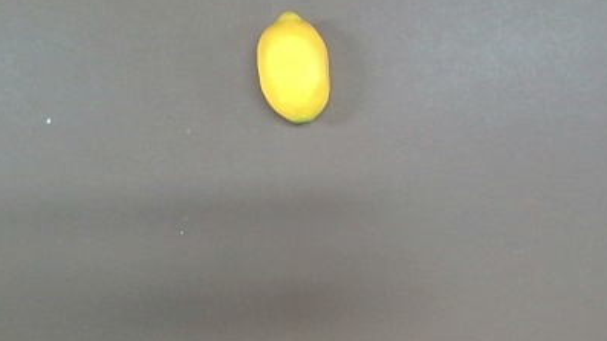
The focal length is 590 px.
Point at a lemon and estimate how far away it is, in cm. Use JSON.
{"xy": [294, 55], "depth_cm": 47.6}
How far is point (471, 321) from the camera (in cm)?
58.6
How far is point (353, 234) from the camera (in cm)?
56.9
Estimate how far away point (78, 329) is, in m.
0.593
